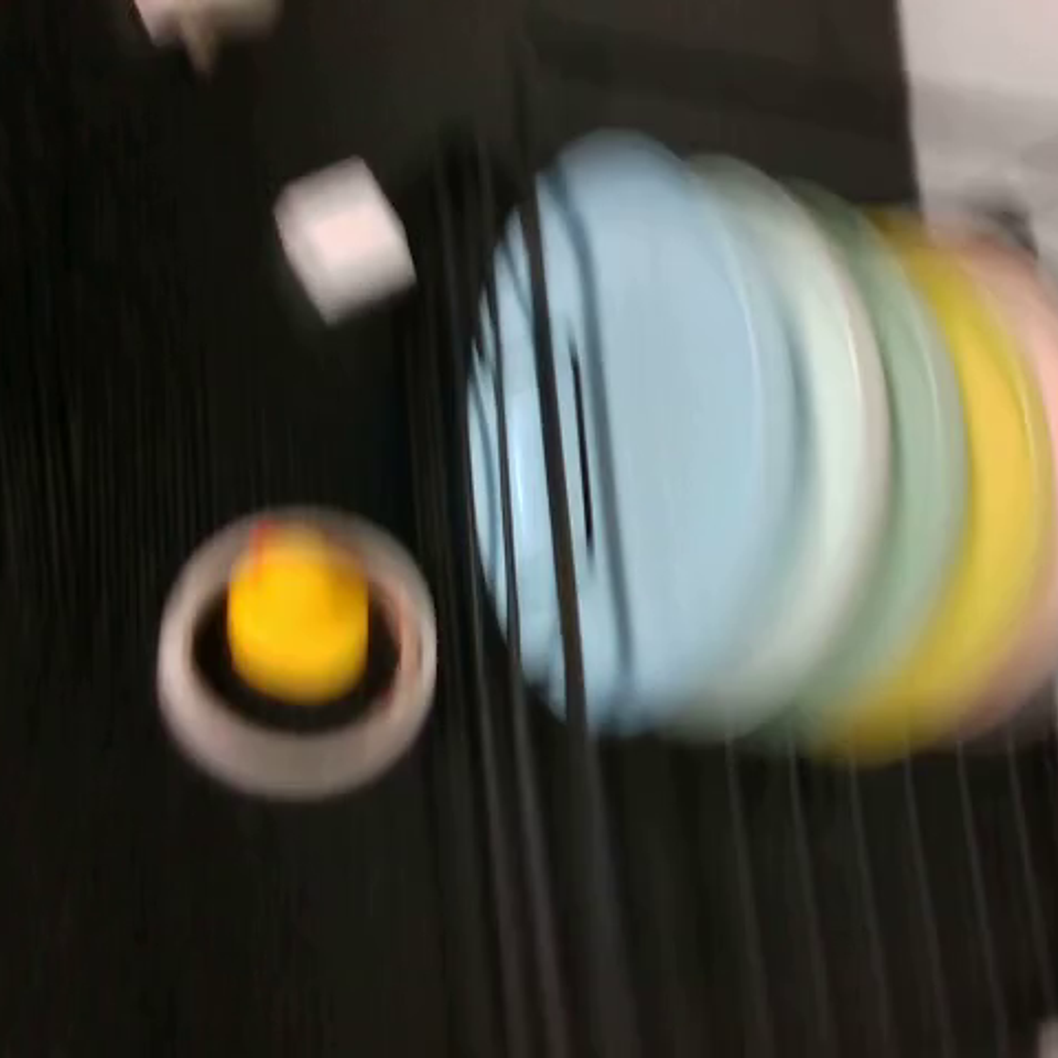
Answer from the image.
Would the white charger block located at <340, 230> go between two walls 2.9 in apart? True or false?
True
Tell me how wide the yellow duck is. Report lengths in inches.
1.9
